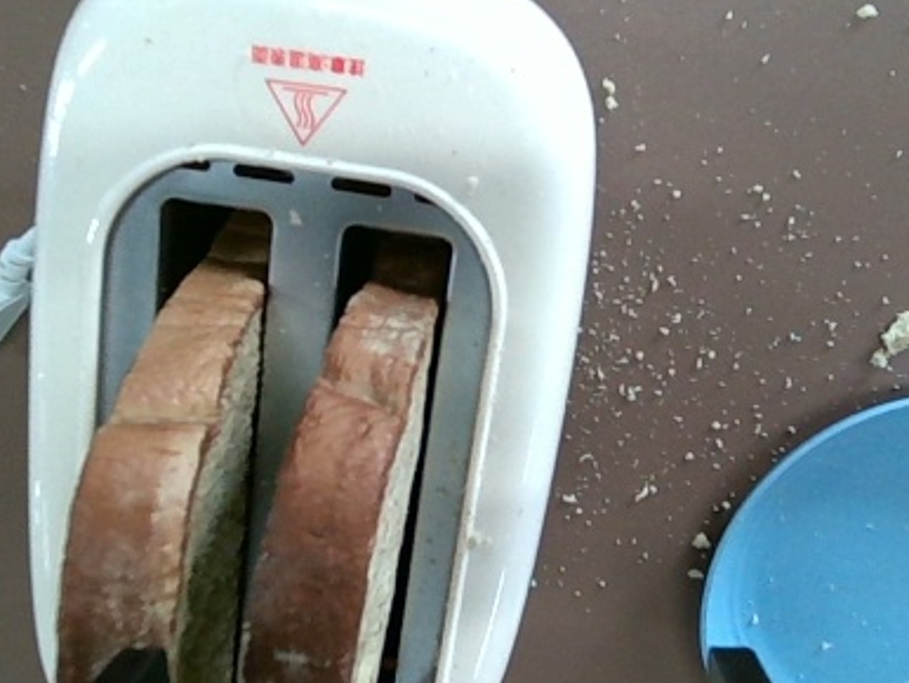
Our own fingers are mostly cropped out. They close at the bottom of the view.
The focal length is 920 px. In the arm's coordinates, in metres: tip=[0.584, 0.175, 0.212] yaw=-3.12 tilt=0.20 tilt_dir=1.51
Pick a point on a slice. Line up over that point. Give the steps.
Slice: pixel (326, 571)
Where the gripper would land: (458, 514)
Gap right in the picture ≈ -0.016 m
Gap up in the picture ≈ 0.027 m, after correcting for the viewing angle (in raw pixels, the point is below the landing spot)
Picture right, in the arm's axes = (cos(yaw), sin(yaw)) = (cos(-3.12), sin(-3.12)) = (-1.000, -0.022)
Picture up, in the arm's axes = (-sin(yaw), cos(yaw)) = (0.022, -1.000)
Move = gap right × picture right + gap up × picture up = -0.016 × (-1.000, -0.022) + 0.027 × (0.022, -1.000) = (0.017, -0.027) m
New position = tip + move = (0.584, 0.175) + (0.017, -0.027) = (0.601, 0.148) m
Length of the move = √(0.017² + (-0.027)²) = 0.032 m
Lined up already (within 0.02 m)? 0.032 ≥ 0.02, so no
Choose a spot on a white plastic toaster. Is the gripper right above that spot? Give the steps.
White plastic toaster: pixel (344, 88)
Where the gripper would land: (458, 514)
Gap right in the picture ≈ -0.021 m
Gap up in the picture ≈ 0.098 m
Picture right, in the arm's axes = (cos(yaw), sin(yaw)) = (cos(-3.12), sin(-3.12)) = (-1.000, -0.022)
Picture up, in the arm's axes = (-sin(yaw), cos(yaw)) = (0.022, -1.000)
Move = gap right × picture right + gap up × picture up = -0.021 × (-1.000, -0.022) + 0.098 × (0.022, -1.000) = (0.023, -0.098) m
New position = tip + move = (0.584, 0.175) + (0.023, -0.098) = (0.607, 0.077) m
Length of the move = √(0.023² + (-0.098)²) = 0.101 m
Lined up (within 0.02 m)? 0.101 ≥ 0.02, so no
